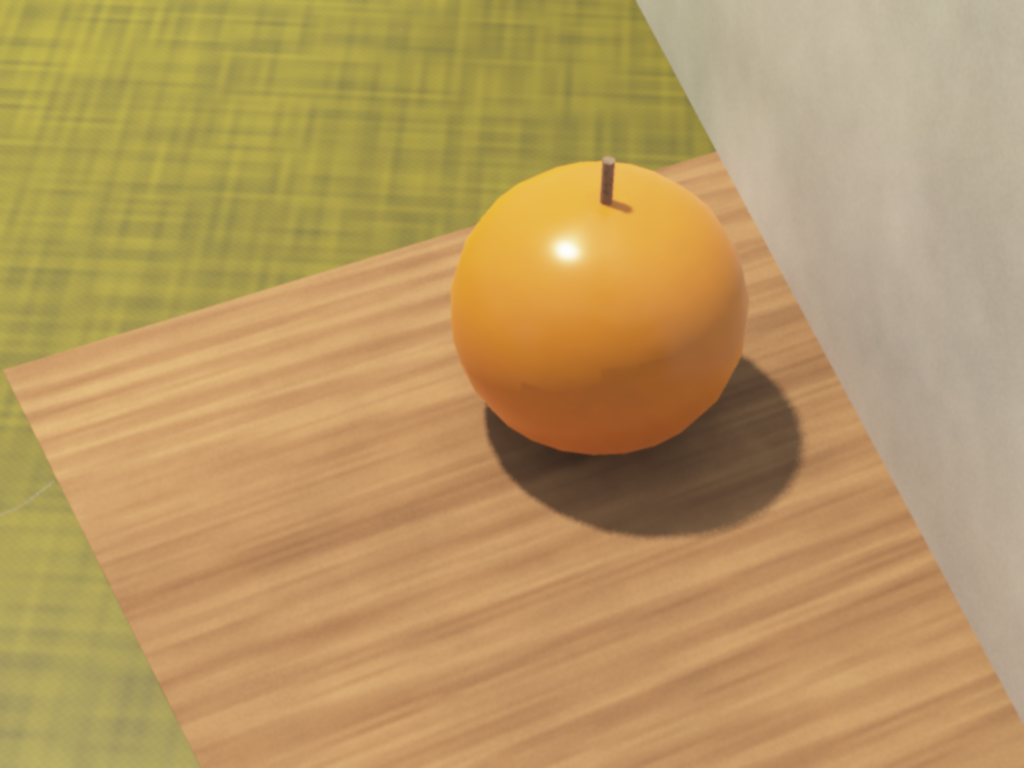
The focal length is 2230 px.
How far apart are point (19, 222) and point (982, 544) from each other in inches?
9.15

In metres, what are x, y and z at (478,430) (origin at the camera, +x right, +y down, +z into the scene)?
(-0.007, 0.010, 0.467)

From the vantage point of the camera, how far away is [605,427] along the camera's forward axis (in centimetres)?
43.5

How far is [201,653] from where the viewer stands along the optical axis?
0.422 meters

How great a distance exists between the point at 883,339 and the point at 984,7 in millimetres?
90

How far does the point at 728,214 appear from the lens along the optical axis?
0.520 meters

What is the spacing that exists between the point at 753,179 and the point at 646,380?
0.334ft

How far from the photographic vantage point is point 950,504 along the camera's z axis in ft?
1.413

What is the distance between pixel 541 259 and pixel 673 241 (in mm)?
26

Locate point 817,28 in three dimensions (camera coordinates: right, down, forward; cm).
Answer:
(6.3, -7.3, 45.8)

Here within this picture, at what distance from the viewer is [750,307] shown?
0.496 meters

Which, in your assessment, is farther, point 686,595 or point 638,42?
point 638,42

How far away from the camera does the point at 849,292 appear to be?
1.527 ft

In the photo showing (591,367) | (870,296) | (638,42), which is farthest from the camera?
(638,42)

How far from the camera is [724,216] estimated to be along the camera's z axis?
519 mm

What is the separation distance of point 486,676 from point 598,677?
21 mm

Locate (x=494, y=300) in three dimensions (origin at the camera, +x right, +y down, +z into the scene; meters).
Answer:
(-0.003, -0.016, 0.432)

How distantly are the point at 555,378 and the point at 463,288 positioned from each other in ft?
0.092

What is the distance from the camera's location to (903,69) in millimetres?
418

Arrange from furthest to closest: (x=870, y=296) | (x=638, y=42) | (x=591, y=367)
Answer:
(x=638, y=42)
(x=870, y=296)
(x=591, y=367)

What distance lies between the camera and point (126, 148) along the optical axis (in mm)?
533

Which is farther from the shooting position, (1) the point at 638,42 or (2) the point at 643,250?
(1) the point at 638,42
